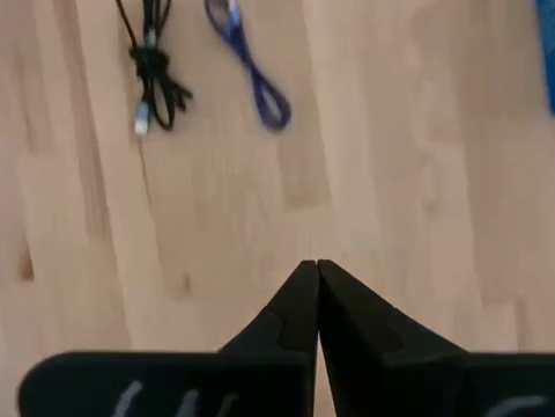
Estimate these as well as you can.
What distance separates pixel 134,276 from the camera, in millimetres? 397 millimetres
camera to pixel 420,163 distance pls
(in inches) 14.7 inches
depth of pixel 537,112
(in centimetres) 36.2 centimetres
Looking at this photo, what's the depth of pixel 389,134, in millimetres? 373 millimetres
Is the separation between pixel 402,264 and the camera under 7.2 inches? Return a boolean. False
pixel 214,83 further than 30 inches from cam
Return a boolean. False
